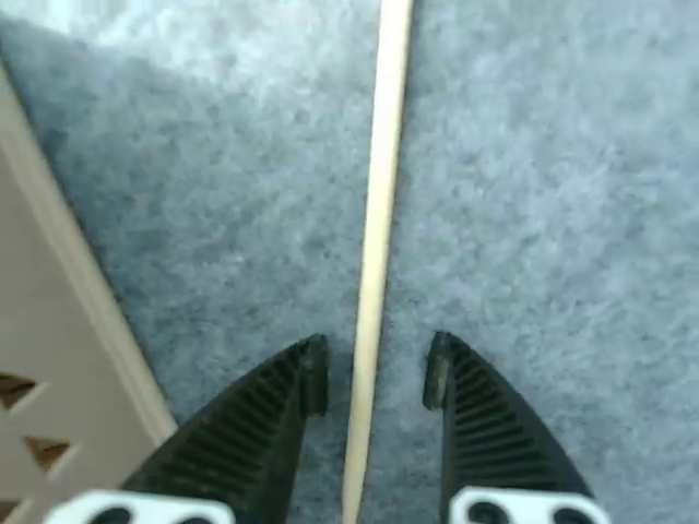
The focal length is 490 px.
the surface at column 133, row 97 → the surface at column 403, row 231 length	3 in.
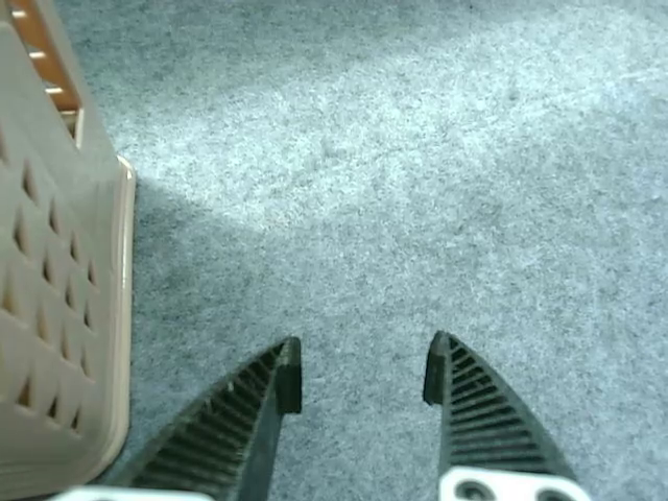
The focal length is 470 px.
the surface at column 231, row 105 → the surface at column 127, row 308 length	5 in.
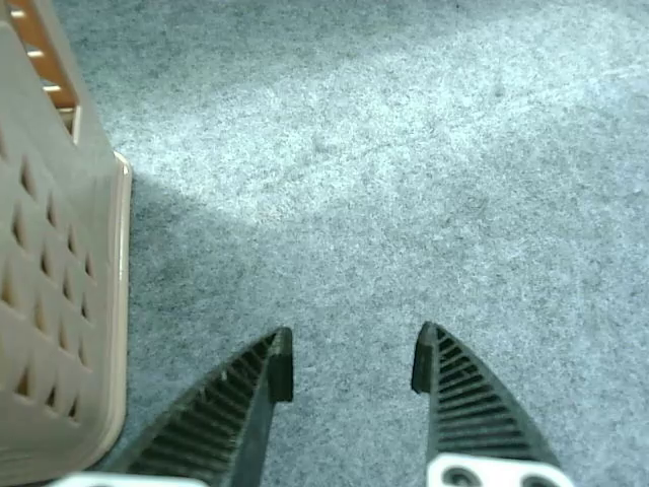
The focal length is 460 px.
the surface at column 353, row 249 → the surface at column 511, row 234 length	3 in.
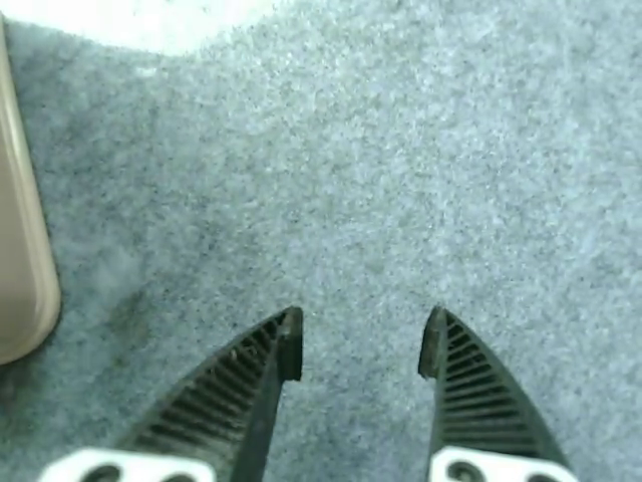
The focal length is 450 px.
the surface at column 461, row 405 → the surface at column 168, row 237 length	4 in.
